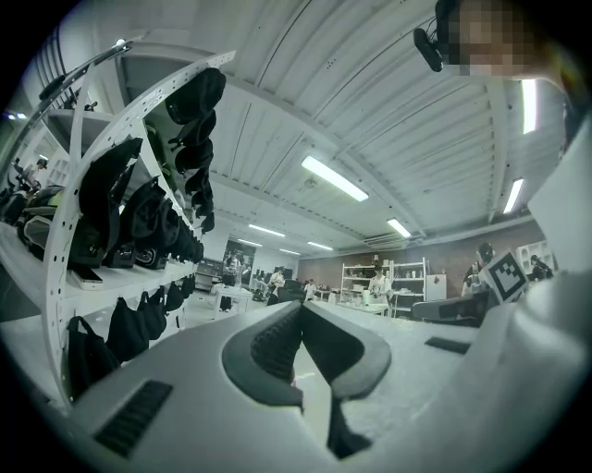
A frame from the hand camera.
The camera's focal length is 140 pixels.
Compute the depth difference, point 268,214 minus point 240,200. Around 0.66 m deeper.
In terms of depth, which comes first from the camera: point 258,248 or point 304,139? The closer one is point 304,139.
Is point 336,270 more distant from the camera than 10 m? no
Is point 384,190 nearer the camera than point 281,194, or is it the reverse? It looks like point 384,190 is nearer.
